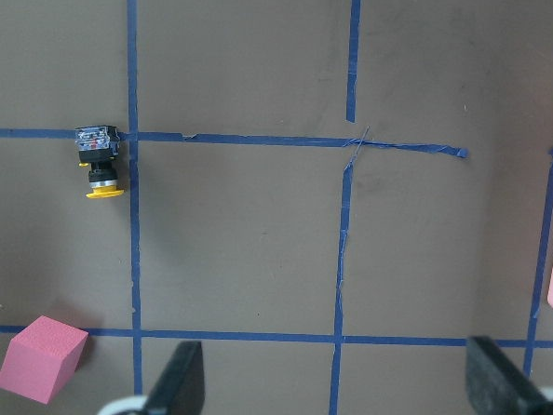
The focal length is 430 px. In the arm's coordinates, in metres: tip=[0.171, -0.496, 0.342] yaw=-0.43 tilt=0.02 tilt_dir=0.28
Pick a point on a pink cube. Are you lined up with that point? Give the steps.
Pink cube: at (44, 352)
Going straight down, the gripper lands at: (308, 216)
Offset right in the image ~ -0.288 m
Offset up in the image ~ -0.133 m
Image right, in the arm's axes = (cos(yaw), sin(yaw)) = (cos(-0.43), sin(-0.43)) = (0.909, -0.417)
Image up, in the arm's axes = (-sin(yaw), cos(yaw)) = (0.417, 0.909)
Move = offset right * image right + offset up * image up = -0.288 * (0.909, -0.417) + (-0.133) * (0.417, 0.909) = (-0.317, -0.001) m
Target = tip + move = (0.171, -0.496) + (-0.317, -0.001) = (-0.146, -0.497) m
Distance to move = sqrt((-0.317)**2 + (-0.001)**2) = 0.317 m
Lined up (within 0.02 m)? 0.317 >= 0.02, so no
